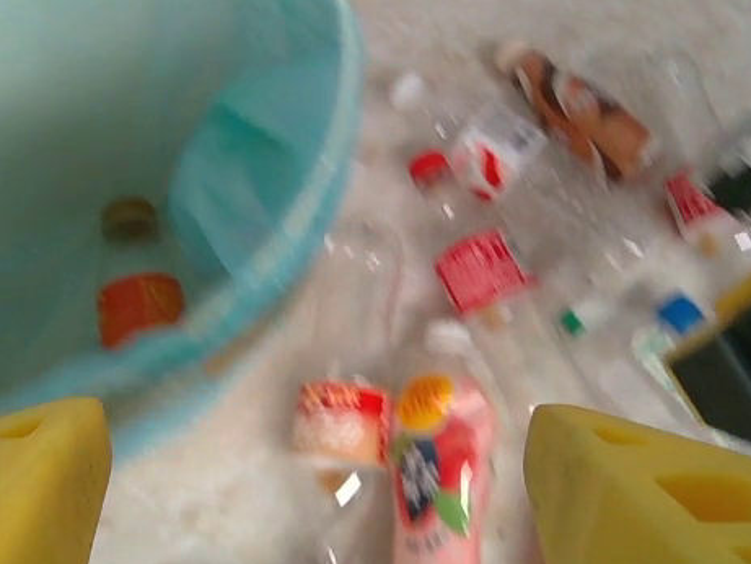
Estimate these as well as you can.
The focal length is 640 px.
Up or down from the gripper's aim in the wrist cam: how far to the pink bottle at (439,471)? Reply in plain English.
The gripper's vertical error to the pink bottle at (439,471), expressed in its own frame, is 23.4 cm down.
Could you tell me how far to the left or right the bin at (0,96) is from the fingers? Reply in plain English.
The lateral move that lines the hand up with the bin at (0,96) is 17.9 cm left.
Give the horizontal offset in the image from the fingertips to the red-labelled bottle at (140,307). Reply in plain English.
Lining my fingers up with the red-labelled bottle at (140,307) takes a sideways move of 11.4 cm left.
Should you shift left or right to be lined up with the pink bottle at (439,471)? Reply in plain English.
Measured against the claw, the pink bottle at (439,471) lies right.
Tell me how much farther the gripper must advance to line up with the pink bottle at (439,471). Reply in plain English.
Along where the gripper points, the separation between its tips and the pink bottle at (439,471) is 19.6 cm.
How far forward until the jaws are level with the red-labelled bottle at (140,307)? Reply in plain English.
The approach depth from the fingertips to the red-labelled bottle at (140,307) is about 27.0 cm.
